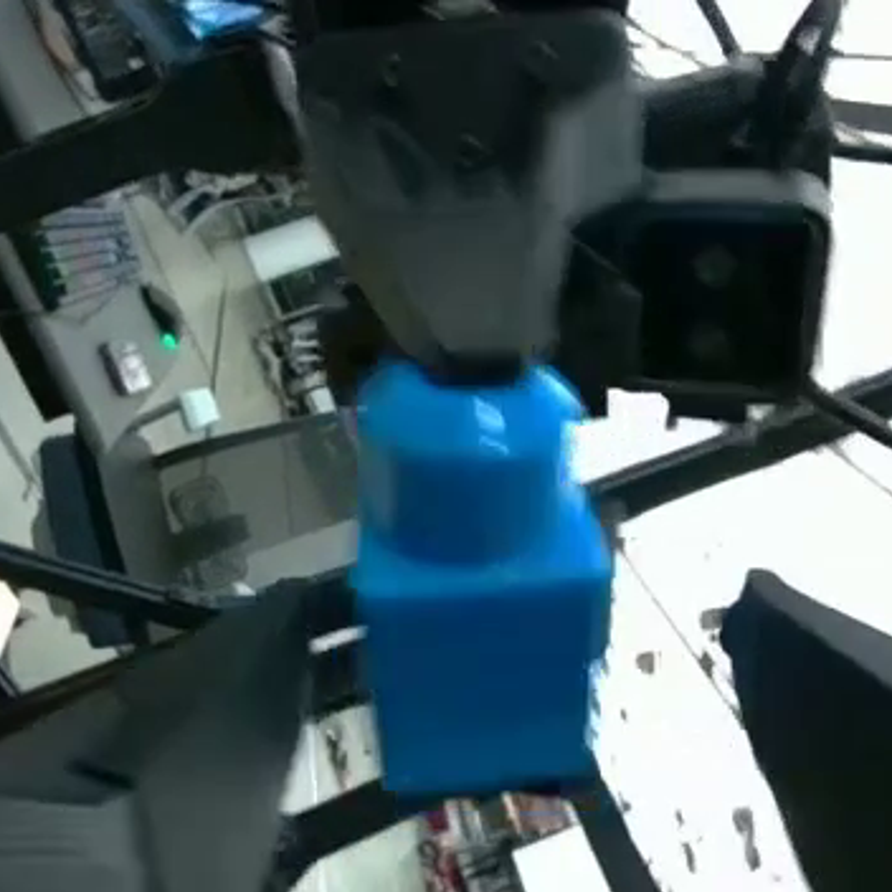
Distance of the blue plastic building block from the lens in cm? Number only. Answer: 9
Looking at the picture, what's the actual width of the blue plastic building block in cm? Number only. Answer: 3
